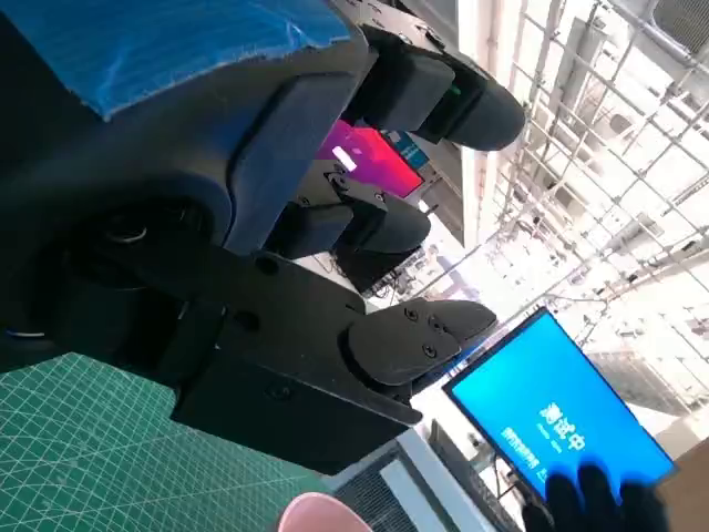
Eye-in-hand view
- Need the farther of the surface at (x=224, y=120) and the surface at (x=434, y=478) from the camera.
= surface at (x=434, y=478)
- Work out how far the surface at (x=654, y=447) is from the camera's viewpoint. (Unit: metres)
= 1.141
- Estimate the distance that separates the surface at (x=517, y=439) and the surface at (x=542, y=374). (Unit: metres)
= 0.187
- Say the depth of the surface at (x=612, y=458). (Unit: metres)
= 1.141
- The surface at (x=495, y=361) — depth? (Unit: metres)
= 1.157
